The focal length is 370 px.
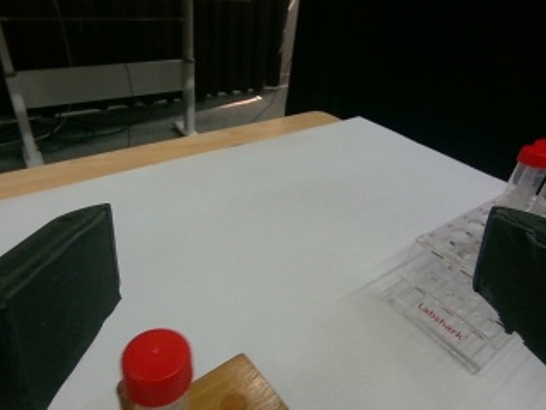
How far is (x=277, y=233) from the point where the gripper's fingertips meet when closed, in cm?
26.8

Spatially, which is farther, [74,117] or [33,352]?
[74,117]

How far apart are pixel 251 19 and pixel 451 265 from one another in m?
2.453

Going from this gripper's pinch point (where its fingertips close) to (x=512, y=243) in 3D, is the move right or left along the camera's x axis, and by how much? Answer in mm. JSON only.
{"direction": "right", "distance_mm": 43}

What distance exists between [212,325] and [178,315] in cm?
2.8

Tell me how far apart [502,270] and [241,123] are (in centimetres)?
223.9

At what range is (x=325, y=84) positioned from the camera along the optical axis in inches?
57.34

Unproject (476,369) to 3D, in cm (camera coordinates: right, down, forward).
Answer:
(14.7, 11.9, 27.0)

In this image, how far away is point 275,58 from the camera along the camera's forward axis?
8.684 feet

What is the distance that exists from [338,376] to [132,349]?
0.186m

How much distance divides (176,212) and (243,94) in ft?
7.864

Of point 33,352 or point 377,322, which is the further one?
point 377,322

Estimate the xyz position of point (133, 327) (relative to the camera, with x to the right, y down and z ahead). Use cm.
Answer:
(-10.2, 9.0, 26.8)

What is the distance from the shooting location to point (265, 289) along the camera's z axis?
1.029 feet

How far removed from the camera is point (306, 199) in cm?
44.0

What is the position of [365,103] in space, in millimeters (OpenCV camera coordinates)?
(322, -353, 1300)

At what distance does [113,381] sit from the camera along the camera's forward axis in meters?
0.232

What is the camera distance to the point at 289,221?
1.311 feet

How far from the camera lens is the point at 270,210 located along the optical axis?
0.412 metres

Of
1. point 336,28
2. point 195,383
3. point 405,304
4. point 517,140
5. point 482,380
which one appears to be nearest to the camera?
point 195,383

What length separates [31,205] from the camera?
0.371m

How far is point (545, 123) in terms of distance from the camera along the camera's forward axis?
0.831 meters

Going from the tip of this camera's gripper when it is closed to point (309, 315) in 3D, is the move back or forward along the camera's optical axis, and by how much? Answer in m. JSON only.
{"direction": "forward", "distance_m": 0.183}

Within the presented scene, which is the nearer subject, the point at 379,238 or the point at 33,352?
the point at 33,352

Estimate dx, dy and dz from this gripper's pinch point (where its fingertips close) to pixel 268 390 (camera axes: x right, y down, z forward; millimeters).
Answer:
(-8, 69, 39)

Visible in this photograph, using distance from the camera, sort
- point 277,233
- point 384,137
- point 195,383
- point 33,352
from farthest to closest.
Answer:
point 384,137, point 277,233, point 195,383, point 33,352

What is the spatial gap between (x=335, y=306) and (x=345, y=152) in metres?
0.303
